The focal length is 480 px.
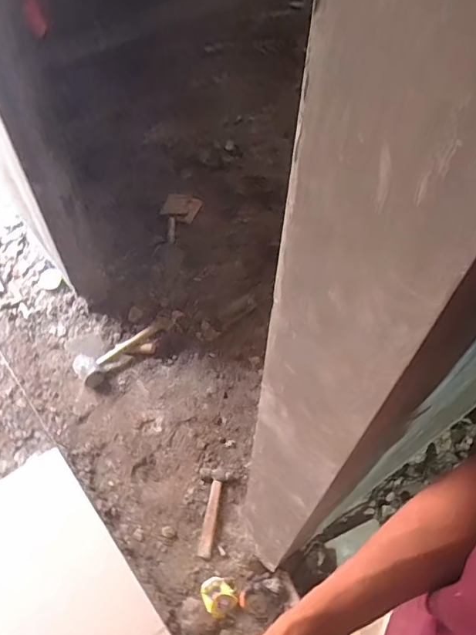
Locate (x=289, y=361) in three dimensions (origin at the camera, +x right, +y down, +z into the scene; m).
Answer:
(0.050, 0.044, 0.461)

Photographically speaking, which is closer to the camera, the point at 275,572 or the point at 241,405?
the point at 275,572

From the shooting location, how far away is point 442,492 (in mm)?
367

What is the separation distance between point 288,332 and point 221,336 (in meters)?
1.30

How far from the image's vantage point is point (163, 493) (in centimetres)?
136.3

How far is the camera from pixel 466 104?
21.1 cm

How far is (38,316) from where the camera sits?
1796mm

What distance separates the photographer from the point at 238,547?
4.167 feet

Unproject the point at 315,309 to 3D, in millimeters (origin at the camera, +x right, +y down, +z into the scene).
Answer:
(60, -4, 378)

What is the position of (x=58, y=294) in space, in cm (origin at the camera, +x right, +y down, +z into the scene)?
(-67.0, -7.4, 184.7)

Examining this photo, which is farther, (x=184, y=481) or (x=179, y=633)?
(x=184, y=481)

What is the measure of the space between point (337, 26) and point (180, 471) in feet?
4.34

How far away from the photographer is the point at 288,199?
342mm

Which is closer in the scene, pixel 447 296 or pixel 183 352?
pixel 447 296

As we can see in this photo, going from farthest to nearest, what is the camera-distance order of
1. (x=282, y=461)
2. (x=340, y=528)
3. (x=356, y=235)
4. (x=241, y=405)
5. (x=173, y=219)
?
(x=173, y=219) > (x=241, y=405) > (x=340, y=528) > (x=282, y=461) > (x=356, y=235)

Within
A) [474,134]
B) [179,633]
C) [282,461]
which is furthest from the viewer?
[179,633]

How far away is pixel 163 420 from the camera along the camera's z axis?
4.938 ft

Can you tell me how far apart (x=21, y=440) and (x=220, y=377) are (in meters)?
0.66

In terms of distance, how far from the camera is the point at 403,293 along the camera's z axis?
28.6cm

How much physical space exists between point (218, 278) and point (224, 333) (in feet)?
0.97

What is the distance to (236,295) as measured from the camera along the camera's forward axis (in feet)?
5.71

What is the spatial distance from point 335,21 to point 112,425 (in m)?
1.41

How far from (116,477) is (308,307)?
1.20 meters
